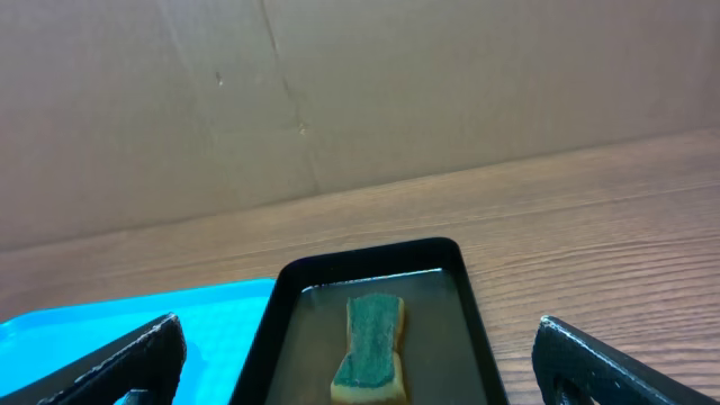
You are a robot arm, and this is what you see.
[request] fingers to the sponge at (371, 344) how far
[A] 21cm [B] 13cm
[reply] A
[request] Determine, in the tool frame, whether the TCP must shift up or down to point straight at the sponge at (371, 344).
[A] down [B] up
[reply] A
